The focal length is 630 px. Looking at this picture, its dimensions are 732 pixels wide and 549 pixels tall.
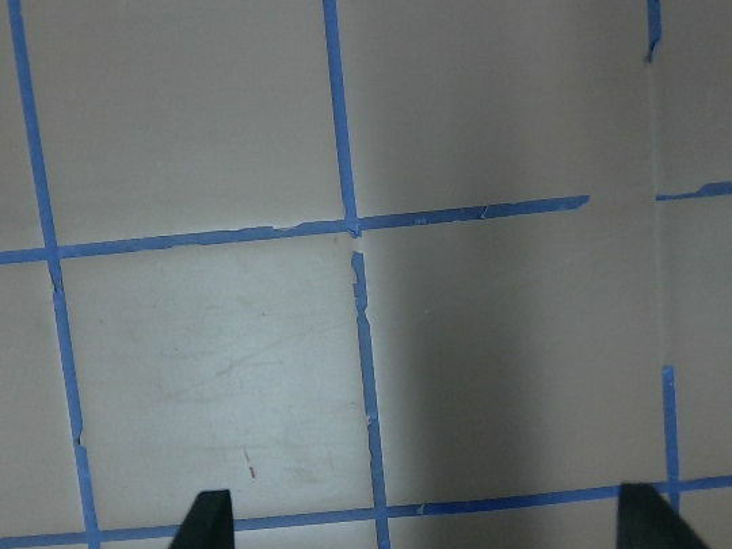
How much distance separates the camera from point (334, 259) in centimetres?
49.6

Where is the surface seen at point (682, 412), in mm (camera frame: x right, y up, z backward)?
(256, -112, -505)

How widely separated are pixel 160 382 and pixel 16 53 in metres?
0.28

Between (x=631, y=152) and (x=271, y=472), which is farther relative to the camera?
(x=271, y=472)

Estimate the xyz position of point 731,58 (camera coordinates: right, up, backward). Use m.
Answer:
(0.278, 0.164, -0.474)

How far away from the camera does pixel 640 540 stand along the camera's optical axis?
13.1 cm

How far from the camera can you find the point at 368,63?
0.48 m

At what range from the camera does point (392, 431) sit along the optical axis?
511 mm

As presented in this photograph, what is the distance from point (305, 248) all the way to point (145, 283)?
0.13 metres

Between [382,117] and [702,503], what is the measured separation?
408mm

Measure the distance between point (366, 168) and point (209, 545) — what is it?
38.7 centimetres

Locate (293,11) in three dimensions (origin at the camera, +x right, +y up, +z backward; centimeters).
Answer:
(-5.5, 19.9, -47.5)

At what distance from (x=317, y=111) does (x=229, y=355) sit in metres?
0.20

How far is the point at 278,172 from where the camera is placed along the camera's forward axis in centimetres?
48.9

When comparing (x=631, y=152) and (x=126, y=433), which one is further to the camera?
(x=126, y=433)

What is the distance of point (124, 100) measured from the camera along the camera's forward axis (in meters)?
0.48

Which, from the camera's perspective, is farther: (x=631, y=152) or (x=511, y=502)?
(x=511, y=502)

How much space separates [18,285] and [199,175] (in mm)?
171

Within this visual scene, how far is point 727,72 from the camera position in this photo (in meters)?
0.47

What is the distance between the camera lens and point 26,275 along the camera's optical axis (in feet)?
1.65

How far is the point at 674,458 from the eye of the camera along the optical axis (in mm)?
509
